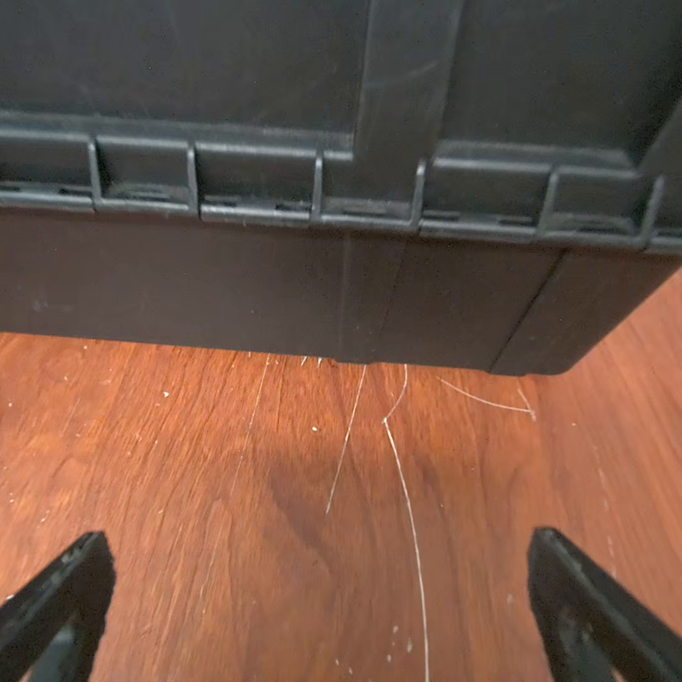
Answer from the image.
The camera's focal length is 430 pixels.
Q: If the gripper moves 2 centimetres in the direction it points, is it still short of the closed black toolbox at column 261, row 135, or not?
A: yes
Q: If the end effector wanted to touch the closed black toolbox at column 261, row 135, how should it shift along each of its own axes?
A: left: 1.5 centimetres, then up: 7.7 centimetres, then forward: 4.6 centimetres
